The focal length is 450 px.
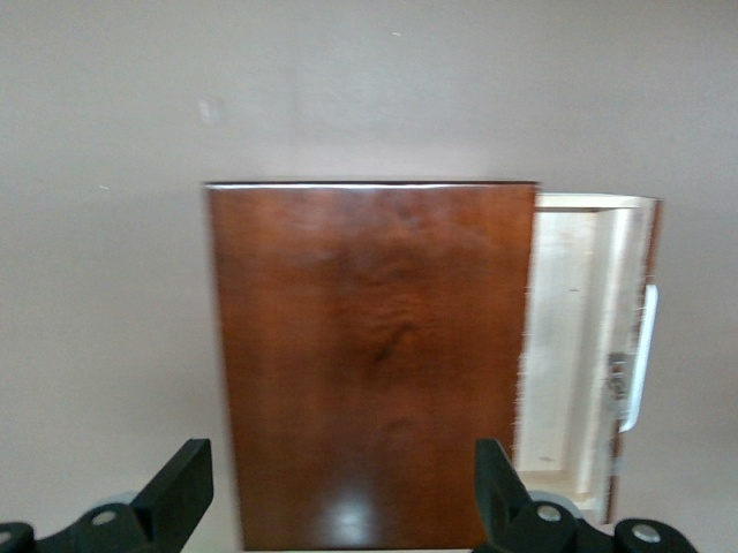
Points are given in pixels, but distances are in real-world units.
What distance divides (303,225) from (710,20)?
52.4 centimetres

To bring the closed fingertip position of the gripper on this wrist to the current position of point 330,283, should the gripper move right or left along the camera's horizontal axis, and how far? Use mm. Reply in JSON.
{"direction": "left", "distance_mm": 23}

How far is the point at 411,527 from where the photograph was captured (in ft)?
1.367

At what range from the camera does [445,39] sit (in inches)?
19.81

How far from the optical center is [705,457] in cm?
64.1

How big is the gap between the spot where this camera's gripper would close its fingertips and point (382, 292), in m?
0.203

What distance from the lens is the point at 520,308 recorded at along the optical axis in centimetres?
36.5

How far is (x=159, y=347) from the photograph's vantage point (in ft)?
1.948

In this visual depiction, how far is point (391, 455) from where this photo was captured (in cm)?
39.7

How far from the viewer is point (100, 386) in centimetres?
60.7

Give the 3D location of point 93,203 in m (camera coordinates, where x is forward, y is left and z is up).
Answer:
(0.547, 0.344, 0.097)

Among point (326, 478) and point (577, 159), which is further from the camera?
point (577, 159)

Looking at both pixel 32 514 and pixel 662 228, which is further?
pixel 32 514

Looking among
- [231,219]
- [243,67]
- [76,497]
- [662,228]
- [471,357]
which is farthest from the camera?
[76,497]

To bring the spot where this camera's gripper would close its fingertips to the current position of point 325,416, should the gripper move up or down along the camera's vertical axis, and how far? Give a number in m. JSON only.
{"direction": "down", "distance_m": 0.055}

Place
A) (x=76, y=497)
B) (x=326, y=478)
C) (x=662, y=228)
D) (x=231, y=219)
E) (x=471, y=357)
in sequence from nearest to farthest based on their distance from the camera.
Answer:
(x=231, y=219), (x=471, y=357), (x=326, y=478), (x=662, y=228), (x=76, y=497)

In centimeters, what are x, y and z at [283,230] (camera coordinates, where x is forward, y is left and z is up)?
(34.6, 6.9, 3.9)

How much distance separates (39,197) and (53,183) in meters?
0.026

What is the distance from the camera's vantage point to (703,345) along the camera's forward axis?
598 millimetres

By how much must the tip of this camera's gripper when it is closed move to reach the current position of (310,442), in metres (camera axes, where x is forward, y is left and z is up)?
(0.229, 0.044, -0.080)

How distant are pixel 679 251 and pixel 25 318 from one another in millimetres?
854

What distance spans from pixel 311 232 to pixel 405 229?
0.238 feet

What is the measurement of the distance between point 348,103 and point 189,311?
13.04 inches

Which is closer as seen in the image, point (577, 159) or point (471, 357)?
point (471, 357)

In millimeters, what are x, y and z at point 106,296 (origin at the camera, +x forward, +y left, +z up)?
(576, 345, -20)

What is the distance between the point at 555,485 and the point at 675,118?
450 millimetres

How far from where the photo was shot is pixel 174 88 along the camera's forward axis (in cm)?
51.4
